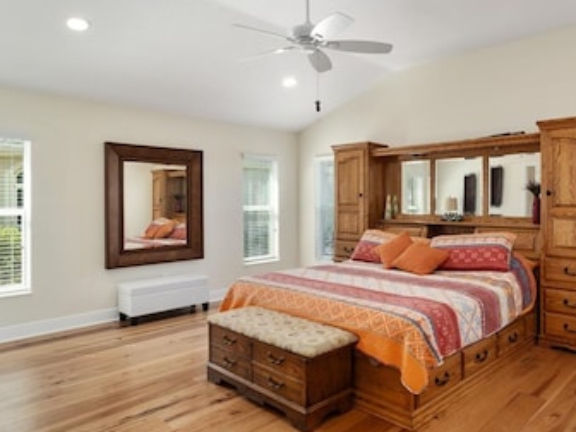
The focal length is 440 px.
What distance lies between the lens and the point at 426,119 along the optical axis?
520cm

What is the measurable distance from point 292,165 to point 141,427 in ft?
15.5

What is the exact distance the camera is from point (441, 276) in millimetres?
3796

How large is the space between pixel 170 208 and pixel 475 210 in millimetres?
3725

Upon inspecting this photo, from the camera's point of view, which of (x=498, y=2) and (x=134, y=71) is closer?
(x=498, y=2)

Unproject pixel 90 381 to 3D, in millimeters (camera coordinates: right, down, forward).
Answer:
(-1432, 1229, 3596)

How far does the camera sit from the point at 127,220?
547cm

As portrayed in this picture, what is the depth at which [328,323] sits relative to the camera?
3049 millimetres

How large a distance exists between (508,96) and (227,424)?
159 inches

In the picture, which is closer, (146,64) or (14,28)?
(14,28)

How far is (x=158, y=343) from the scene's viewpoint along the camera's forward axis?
4.45 m

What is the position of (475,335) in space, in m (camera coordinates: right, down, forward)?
(1.34, 0.84, 2.94)

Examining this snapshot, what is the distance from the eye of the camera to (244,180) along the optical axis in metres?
6.51

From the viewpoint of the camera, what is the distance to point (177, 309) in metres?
5.58

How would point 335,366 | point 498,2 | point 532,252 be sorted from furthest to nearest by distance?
point 532,252
point 498,2
point 335,366

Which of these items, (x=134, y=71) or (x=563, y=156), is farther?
(x=134, y=71)

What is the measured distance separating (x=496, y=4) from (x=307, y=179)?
155 inches

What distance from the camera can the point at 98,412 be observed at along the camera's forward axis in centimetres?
308

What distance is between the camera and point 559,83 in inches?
155

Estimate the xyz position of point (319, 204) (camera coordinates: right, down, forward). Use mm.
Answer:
(546, -183, 6795)

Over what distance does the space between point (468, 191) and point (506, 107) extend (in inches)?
39.3

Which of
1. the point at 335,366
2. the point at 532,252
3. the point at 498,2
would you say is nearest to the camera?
the point at 335,366

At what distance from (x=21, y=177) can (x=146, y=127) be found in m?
1.37
